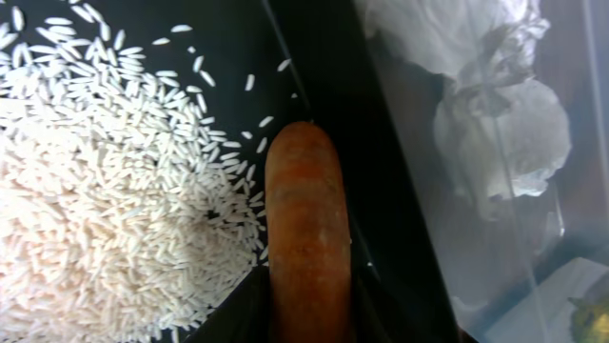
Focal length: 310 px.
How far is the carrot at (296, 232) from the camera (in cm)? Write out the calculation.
Physical size ≈ 2.3 cm
Edges: (268, 234), (348, 231)
Size in the image = √((348 − 268)² + (234 − 231)²) = 80 px
Distance from the camera = focal length × physical size ÷ size in the image = 310 × 2.3 ÷ 80 = 8.9 cm
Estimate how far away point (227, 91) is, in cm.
11.6
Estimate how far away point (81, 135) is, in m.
0.10
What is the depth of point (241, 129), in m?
0.12
